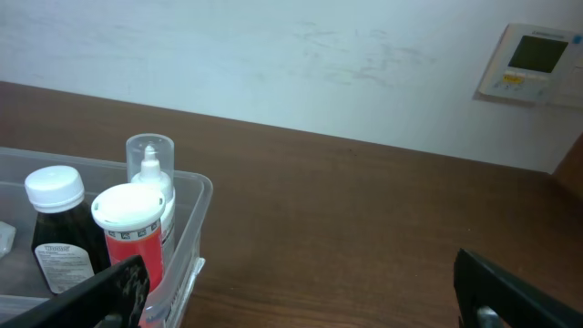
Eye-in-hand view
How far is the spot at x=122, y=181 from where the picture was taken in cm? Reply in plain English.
Depth: 25.0 centimetres.
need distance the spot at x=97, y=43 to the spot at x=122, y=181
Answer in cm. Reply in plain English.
45.6 centimetres or so.
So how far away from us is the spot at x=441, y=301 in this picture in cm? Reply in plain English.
Somewhere near 30.0 centimetres.
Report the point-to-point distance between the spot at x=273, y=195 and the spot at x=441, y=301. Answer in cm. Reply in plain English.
Around 23.2 centimetres, point to point.
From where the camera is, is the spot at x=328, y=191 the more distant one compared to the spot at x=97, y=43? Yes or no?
No
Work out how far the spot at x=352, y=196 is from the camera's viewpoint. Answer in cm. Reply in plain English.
About 44.2 centimetres.
